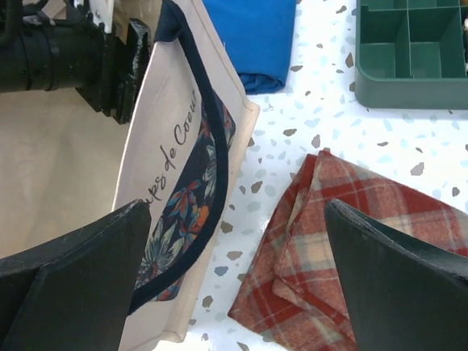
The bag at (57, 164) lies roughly 27.0 cm from the fingertips.
